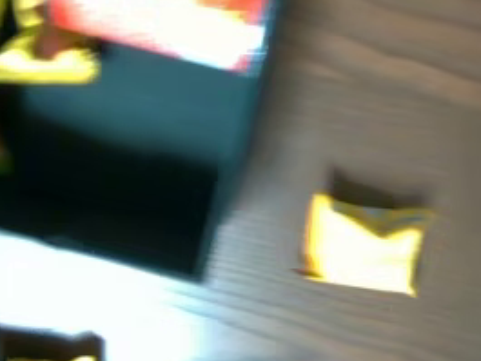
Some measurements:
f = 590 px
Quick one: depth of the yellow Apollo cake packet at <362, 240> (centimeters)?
Roughly 34.0 cm.

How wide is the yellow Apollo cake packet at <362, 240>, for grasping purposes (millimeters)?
Roughly 67 mm.

